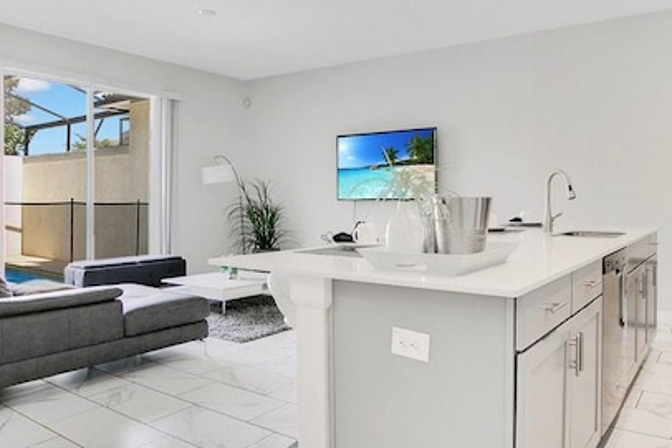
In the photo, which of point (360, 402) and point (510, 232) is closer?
point (360, 402)

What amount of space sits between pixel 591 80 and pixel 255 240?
4.39m

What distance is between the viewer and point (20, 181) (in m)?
5.57

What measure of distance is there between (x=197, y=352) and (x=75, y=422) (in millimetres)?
1249

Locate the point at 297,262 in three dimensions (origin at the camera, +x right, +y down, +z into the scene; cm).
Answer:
(-13, 13, 193)

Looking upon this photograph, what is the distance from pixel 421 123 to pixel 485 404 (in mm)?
4582

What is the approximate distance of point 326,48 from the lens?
5.72 meters

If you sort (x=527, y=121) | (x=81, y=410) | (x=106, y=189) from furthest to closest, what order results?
(x=106, y=189) → (x=527, y=121) → (x=81, y=410)

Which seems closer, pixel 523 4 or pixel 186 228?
pixel 523 4

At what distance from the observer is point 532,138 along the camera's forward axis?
194 inches

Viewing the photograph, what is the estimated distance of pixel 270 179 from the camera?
7255 mm

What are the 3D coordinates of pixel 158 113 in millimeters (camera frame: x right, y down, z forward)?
(-2035, -1295, 6494)

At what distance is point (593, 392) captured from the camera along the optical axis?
6.79 feet

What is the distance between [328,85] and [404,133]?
4.38 ft

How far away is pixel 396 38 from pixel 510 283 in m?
4.37

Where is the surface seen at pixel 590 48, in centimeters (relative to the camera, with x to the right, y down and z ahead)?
(229, -159, 454)

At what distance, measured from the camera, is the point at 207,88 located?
6967 millimetres

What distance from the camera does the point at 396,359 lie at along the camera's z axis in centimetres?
165

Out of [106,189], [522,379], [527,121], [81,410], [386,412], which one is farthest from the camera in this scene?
[106,189]

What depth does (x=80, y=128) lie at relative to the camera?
598cm

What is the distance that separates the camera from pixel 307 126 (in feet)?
22.3

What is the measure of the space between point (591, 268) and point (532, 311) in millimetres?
745

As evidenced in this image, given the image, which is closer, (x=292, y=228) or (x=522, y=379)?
(x=522, y=379)
